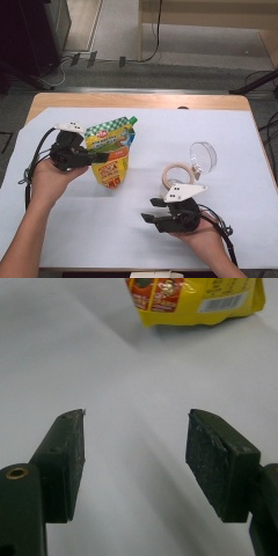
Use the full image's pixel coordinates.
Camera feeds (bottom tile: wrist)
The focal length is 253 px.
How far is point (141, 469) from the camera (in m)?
0.14
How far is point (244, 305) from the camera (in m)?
0.18
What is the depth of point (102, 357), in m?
0.20
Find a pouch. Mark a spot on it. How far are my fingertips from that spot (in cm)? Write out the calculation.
Where the fingertips would meet: pixel (136, 431), depth ≈ 11.2 cm
Pouch: pixel (195, 295), depth ≈ 16.6 cm
Forward = object depth − fingertip depth = 16.6 − 11.2 = 5.4 cm
Right of the fingertips ≈ 4.3 cm
Down from the fingertips ≈ -8.7 cm
Total distance = √(forward² + right² + down²) = √(5.4² + 4.3² + (-8.7)²) = 11.1 cm
